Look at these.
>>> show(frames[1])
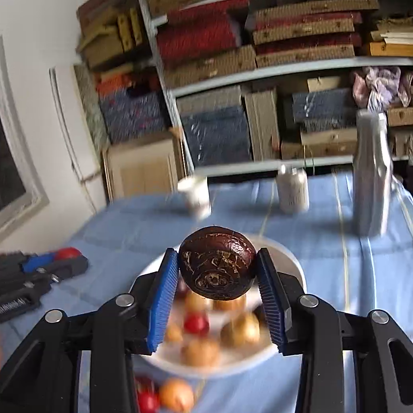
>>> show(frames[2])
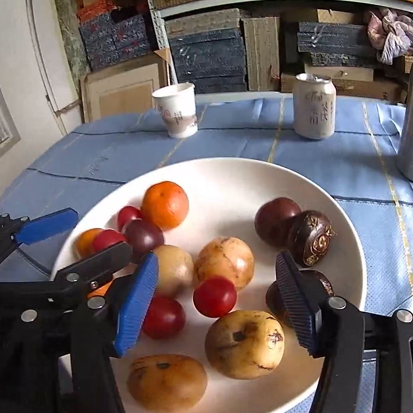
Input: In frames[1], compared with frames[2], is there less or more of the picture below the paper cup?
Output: less
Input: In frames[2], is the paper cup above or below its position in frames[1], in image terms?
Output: above
